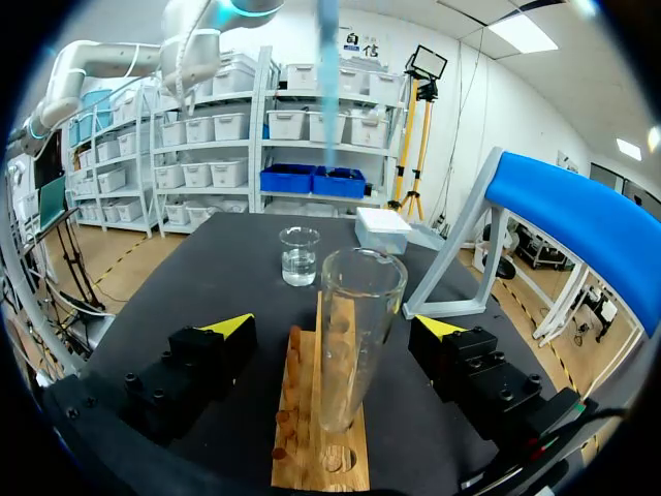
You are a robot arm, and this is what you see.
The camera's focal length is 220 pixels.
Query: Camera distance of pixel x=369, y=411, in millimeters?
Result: 176 millimeters
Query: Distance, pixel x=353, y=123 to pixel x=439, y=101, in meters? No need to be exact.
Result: 1.26 meters
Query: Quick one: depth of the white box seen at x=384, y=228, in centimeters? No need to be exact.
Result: 46 centimeters
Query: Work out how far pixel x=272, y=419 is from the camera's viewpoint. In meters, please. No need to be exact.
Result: 0.16 meters
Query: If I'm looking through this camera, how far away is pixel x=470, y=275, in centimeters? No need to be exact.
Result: 43 centimeters
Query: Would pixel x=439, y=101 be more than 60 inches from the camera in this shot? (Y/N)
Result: Y
